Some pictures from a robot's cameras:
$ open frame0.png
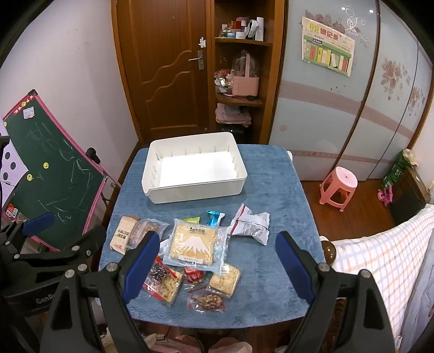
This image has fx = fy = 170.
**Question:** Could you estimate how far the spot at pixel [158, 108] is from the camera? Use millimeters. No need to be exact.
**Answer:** 1539

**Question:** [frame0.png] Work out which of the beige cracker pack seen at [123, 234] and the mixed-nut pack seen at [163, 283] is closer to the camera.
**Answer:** mixed-nut pack

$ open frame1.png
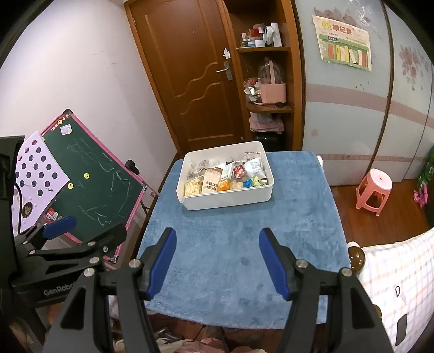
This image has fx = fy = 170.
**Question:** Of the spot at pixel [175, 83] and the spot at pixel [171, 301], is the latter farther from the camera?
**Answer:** No

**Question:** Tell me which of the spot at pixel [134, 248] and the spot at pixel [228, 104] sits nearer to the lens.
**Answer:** spot at pixel [134, 248]

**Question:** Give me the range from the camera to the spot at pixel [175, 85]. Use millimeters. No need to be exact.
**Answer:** 1433

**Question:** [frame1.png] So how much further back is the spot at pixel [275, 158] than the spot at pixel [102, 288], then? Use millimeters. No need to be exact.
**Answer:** 613

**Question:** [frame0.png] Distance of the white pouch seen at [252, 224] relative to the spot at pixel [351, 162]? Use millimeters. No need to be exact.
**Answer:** 1565

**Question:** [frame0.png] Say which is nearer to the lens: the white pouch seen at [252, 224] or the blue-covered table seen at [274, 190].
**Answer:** white pouch

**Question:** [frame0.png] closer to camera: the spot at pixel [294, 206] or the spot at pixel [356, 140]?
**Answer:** spot at pixel [294, 206]

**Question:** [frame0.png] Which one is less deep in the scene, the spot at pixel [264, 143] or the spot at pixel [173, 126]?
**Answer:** spot at pixel [264, 143]

